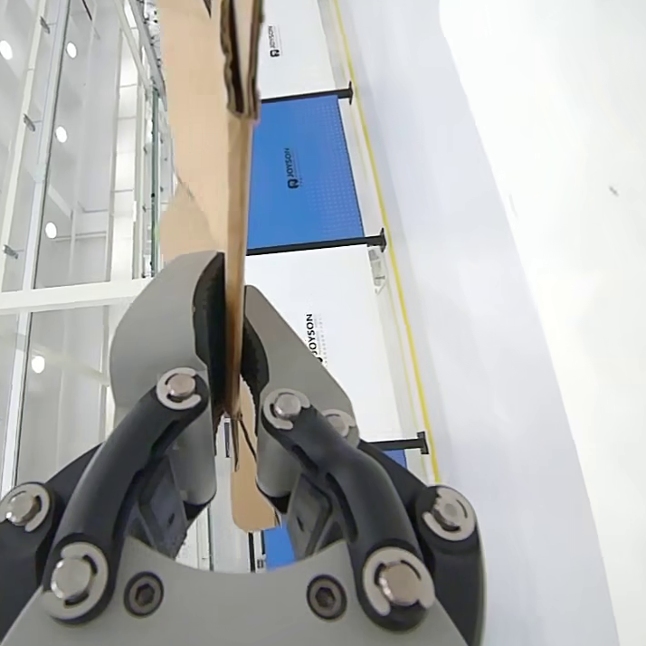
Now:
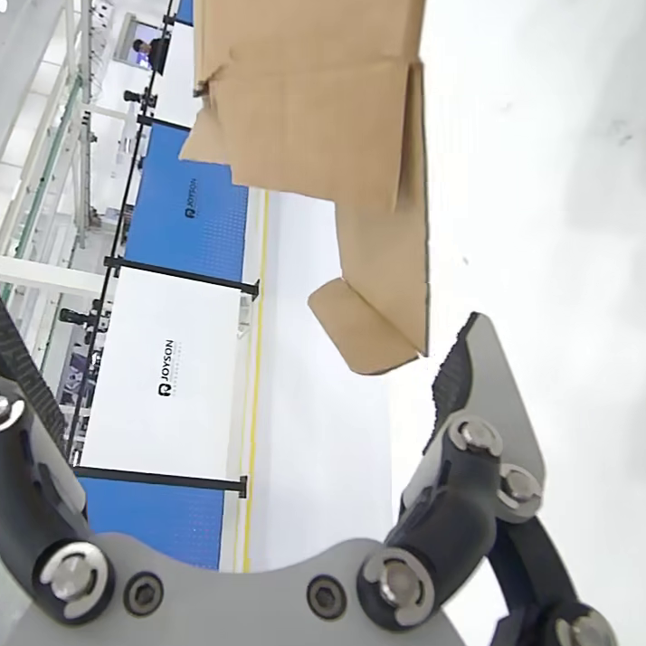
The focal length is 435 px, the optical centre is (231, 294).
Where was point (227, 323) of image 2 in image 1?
[362, 281]
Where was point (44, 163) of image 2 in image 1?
[150, 179]
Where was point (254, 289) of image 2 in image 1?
[380, 239]
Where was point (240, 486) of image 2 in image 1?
[419, 442]
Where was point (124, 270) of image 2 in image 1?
[249, 259]
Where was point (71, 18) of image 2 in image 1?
[131, 36]
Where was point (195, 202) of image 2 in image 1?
[295, 170]
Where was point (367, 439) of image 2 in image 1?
[551, 375]
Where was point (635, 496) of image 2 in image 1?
out of view
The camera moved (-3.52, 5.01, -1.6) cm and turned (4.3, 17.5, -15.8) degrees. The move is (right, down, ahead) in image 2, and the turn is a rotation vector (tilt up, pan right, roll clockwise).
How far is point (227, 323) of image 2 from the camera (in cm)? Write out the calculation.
Match in image 1: (362, 281)
Lens distortion: small
Corrected for the turn = (362, 281) rotated by (-4.3, -17.5, 15.8) degrees = (221, 330)
Disparity in y = 330 - 323 = 7 px, too small to triangulate
Estimated depth ≈ 315.4 cm
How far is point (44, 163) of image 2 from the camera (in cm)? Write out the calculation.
Match in image 1: (150, 179)
Lens distortion: small
Corrected for the turn = (150, 179) rotated by (-4.3, -17.5, 15.8) degrees = (39, 165)
Disparity in x = 39 - 44 = -5 px, too small to triangulate
Estimated depth ≈ 702.5 cm
